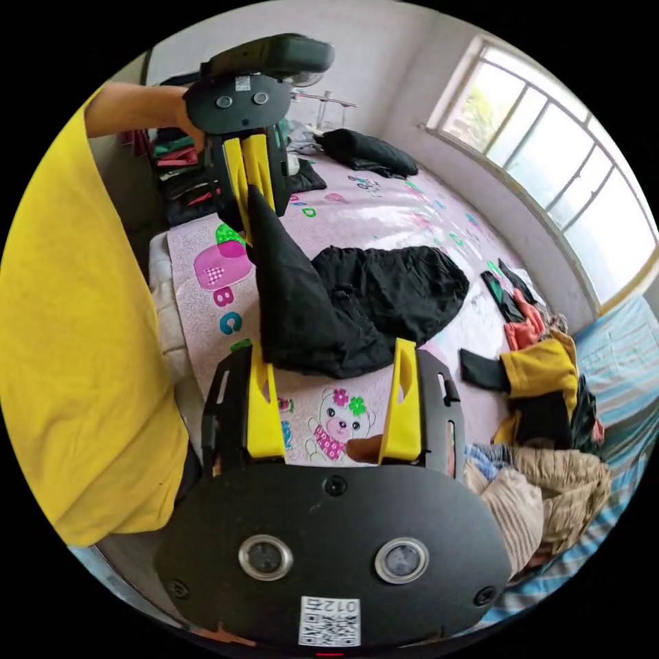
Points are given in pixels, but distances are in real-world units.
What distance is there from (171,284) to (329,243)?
1.358ft

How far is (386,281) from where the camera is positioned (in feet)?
1.52

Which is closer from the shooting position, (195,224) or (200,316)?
(200,316)

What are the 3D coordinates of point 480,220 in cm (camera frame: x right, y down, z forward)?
(129.6, -98.5, 115.3)

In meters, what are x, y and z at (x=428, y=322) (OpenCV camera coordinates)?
(0.243, -0.034, 0.433)

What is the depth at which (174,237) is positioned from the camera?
360 mm

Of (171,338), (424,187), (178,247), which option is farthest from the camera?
(424,187)

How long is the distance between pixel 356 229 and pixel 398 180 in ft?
2.63

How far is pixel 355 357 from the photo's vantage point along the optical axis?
36.2 centimetres

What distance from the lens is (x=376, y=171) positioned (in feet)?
2.89

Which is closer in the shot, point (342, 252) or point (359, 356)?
point (359, 356)

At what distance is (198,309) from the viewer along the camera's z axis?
0.33m

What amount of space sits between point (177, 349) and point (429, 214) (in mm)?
1158

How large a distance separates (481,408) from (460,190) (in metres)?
2.09

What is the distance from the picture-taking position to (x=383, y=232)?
1.941ft

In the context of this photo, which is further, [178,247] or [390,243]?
[390,243]

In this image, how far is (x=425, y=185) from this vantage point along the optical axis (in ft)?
3.47

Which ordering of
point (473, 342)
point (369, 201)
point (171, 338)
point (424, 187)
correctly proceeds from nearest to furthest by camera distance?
1. point (171, 338)
2. point (473, 342)
3. point (369, 201)
4. point (424, 187)

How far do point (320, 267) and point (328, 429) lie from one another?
34.2 cm

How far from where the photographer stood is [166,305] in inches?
12.45

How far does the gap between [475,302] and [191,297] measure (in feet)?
2.88

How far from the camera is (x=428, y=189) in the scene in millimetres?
1036

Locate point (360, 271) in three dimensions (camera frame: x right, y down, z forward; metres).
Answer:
(0.076, -0.158, 0.451)
